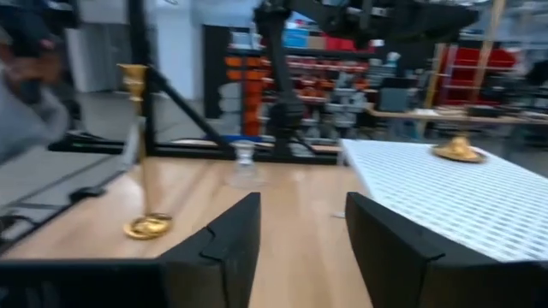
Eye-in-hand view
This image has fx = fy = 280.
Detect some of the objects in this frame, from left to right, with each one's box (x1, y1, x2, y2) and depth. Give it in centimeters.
- wooden workbench: [3, 158, 372, 308], 37.6 cm
- gold candlestick: [119, 64, 172, 240], 41.8 cm
- gold metal dish: [123, 213, 172, 240], 41.6 cm
- clear glass candle holder: [227, 140, 265, 189], 60.3 cm
- white perforated board: [341, 139, 548, 262], 24.2 cm
- wooden workbench: [366, 104, 548, 125], 218.8 cm
- gold metal dish: [432, 136, 486, 163], 37.5 cm

